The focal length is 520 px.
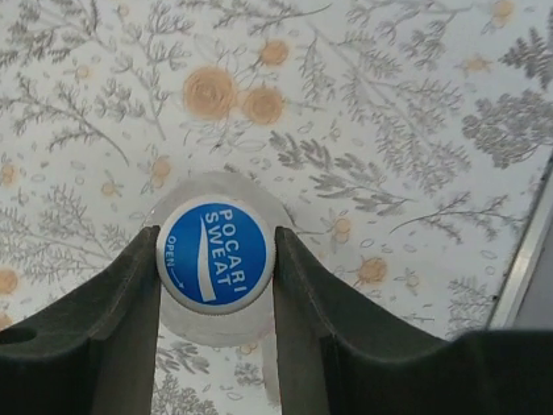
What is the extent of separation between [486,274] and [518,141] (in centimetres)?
9.8

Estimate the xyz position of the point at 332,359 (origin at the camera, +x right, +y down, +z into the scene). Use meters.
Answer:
(0.007, 0.020, 0.070)

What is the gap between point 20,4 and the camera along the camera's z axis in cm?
36.3

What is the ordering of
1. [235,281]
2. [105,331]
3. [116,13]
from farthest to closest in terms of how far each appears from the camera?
[116,13] → [235,281] → [105,331]

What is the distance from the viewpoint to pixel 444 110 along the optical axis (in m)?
0.38

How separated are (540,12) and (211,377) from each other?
0.36 meters

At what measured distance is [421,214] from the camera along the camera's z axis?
38.5 cm

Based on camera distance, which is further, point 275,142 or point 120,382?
point 275,142

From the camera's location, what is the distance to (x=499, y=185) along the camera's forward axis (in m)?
0.39

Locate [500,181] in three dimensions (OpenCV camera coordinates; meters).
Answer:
(0.160, -0.020, 0.387)

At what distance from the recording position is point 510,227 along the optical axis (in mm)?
389

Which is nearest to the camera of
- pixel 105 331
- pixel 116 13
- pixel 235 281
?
pixel 105 331

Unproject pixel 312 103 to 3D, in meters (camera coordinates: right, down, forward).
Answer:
(0.026, -0.076, 0.377)

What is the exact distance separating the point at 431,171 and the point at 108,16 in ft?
0.86

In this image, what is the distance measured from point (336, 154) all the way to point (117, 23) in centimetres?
18.9

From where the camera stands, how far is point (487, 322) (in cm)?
39.3

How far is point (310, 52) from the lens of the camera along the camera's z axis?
1.231 ft

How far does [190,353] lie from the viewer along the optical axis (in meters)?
0.39

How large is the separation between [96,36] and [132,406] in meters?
0.34

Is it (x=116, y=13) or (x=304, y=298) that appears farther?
(x=116, y=13)

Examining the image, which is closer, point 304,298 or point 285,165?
point 304,298

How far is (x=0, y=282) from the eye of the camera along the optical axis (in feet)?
1.23

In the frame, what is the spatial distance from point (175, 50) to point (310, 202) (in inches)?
5.86
